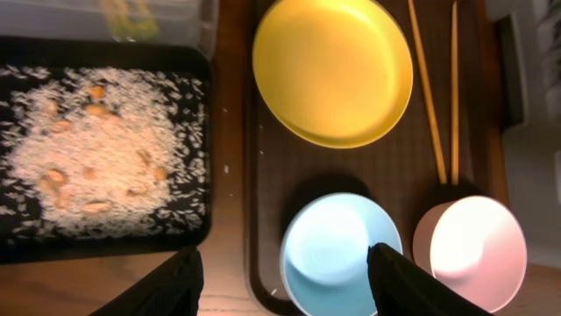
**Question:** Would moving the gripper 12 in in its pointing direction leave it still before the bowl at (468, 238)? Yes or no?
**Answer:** No.

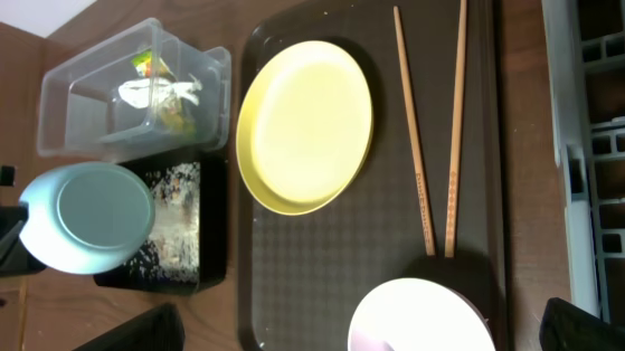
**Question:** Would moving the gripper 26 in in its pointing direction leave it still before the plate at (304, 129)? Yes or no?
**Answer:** No.

